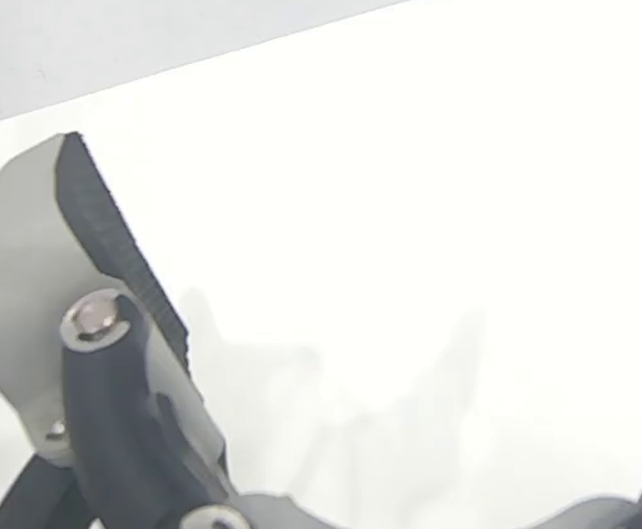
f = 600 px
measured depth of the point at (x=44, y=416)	4 inches.
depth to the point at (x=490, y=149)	12 inches.
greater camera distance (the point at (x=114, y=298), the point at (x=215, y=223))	The point at (x=215, y=223).
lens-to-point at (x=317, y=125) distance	11 inches.
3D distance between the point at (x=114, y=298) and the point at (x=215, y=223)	7 inches.
